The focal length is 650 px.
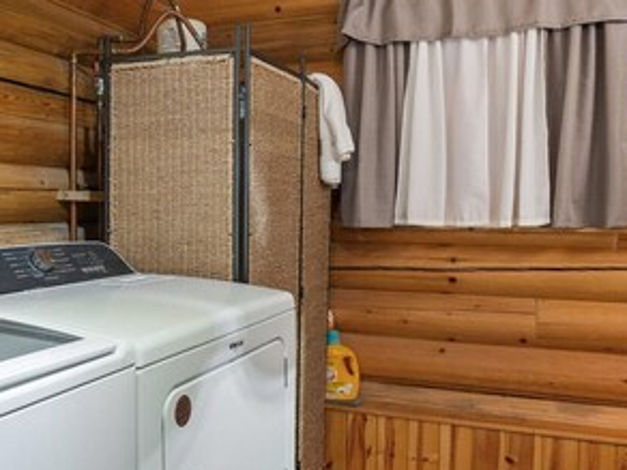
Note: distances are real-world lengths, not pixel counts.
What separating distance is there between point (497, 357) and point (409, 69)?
124 cm

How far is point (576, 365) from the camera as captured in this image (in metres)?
2.72

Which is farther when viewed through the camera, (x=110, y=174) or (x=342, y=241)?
(x=342, y=241)

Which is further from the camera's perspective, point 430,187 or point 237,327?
point 430,187

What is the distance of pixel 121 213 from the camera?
216cm

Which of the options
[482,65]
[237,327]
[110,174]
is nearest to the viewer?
[237,327]

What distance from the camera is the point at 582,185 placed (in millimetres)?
2528

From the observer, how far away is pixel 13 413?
802mm

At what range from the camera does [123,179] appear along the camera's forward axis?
2.15 meters

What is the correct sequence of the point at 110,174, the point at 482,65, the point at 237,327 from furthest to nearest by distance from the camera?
1. the point at 482,65
2. the point at 110,174
3. the point at 237,327

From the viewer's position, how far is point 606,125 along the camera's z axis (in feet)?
8.08

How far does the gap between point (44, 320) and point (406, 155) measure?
1.86 m

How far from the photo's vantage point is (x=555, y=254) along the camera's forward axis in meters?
2.68

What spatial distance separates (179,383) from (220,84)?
1123mm

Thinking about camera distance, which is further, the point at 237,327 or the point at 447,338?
the point at 447,338

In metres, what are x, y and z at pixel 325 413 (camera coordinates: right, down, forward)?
(0.04, 0.75, 2.84)

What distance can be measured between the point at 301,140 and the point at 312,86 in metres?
0.27

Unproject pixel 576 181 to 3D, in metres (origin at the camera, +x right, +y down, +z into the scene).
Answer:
(0.97, -0.21, 2.53)

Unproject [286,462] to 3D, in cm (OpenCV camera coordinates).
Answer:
(-7, 58, 170)

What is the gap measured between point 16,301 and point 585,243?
2.13m

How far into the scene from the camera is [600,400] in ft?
8.89

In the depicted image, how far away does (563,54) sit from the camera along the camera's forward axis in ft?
8.26

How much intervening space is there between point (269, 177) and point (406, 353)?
3.77ft
